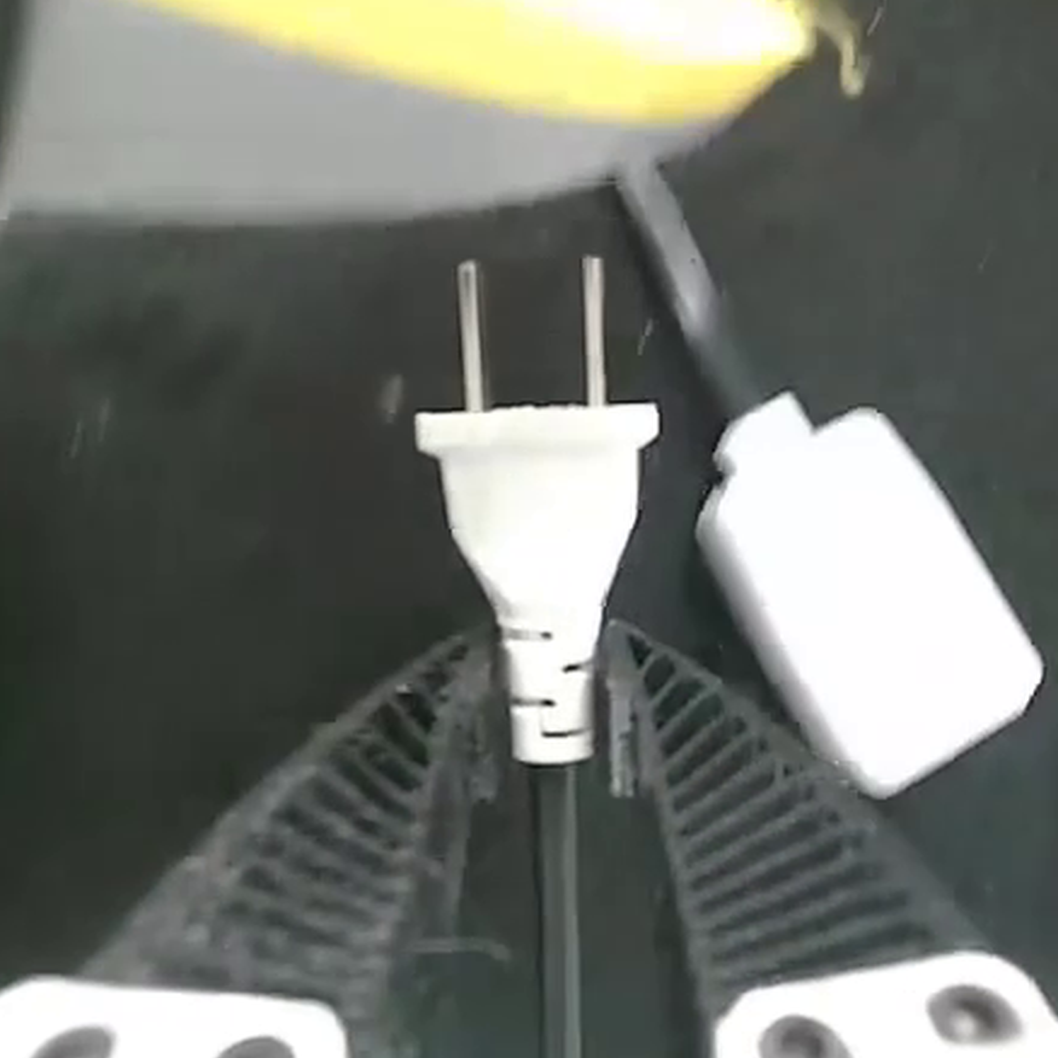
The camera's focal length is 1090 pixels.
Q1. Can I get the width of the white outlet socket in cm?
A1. About 3.5 centimetres across.

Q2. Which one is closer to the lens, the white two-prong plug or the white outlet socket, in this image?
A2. The white two-prong plug.

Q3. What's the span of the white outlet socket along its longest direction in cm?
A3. Around 5.7 centimetres, longest side.

